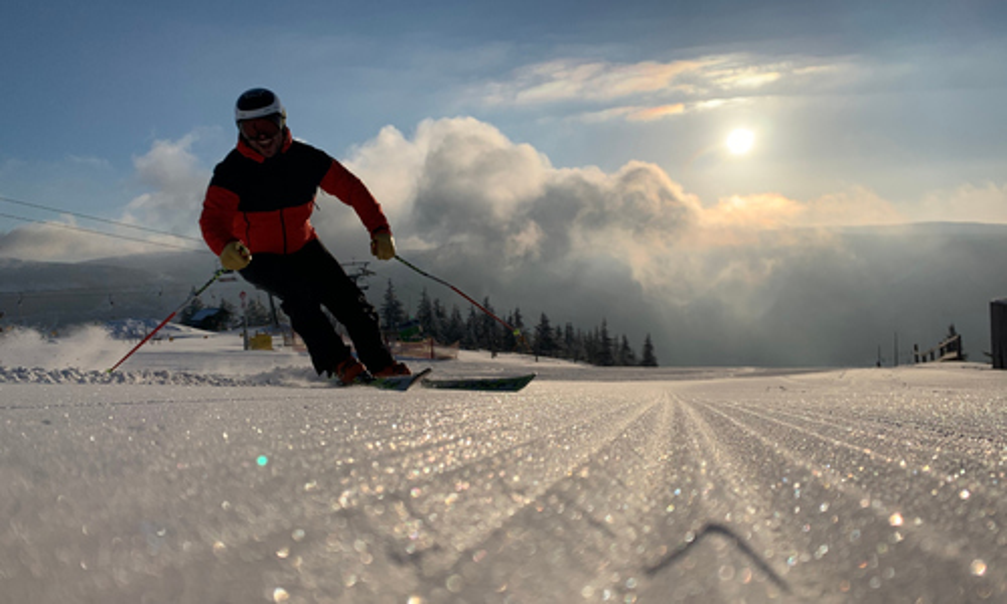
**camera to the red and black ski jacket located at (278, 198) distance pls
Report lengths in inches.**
149.8in

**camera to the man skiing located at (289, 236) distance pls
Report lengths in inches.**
151.9in

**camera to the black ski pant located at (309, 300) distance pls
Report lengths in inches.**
150.7in

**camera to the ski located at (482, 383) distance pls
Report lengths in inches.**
148.8in

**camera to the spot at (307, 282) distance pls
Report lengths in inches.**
151.2in

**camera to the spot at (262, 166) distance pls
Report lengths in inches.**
147.4in

